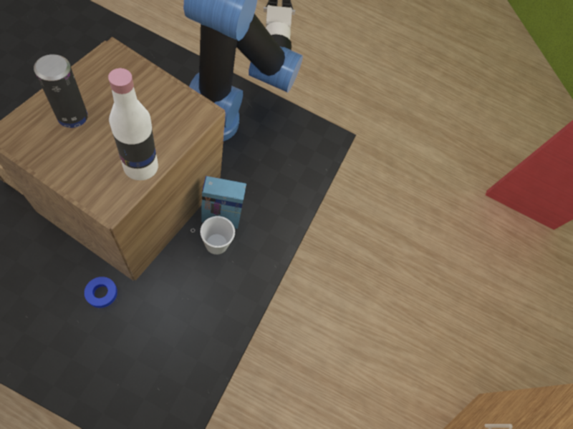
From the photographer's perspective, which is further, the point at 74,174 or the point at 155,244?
the point at 155,244

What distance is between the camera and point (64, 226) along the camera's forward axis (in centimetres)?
97.8

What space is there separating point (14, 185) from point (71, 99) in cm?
39.0

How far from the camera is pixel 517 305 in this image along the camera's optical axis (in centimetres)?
200.3

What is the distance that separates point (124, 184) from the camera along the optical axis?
78.5 cm

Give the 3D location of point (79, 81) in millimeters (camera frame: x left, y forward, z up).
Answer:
(397, 860, 257)

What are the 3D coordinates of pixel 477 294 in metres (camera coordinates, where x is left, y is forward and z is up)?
(-0.850, 1.991, -0.359)

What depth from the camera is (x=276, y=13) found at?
122.0cm

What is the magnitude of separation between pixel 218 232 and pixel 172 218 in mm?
132

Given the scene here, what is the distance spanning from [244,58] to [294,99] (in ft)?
1.154

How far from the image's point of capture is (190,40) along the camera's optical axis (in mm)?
2329

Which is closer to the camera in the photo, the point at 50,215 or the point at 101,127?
the point at 101,127

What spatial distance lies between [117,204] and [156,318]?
0.330 metres

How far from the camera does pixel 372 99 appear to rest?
7.783 feet

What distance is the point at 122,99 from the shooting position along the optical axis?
24.35 inches

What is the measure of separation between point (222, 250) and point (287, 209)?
21.4cm

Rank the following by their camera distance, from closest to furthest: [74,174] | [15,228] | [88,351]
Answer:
1. [74,174]
2. [88,351]
3. [15,228]

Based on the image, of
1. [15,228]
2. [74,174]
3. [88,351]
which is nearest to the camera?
[74,174]

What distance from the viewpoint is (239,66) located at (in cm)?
231.0

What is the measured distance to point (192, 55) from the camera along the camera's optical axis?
1318 millimetres

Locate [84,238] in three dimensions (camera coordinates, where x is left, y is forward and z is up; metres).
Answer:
(0.431, 0.952, -0.051)

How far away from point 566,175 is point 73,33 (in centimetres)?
194.5

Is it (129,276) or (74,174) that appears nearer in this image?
(74,174)
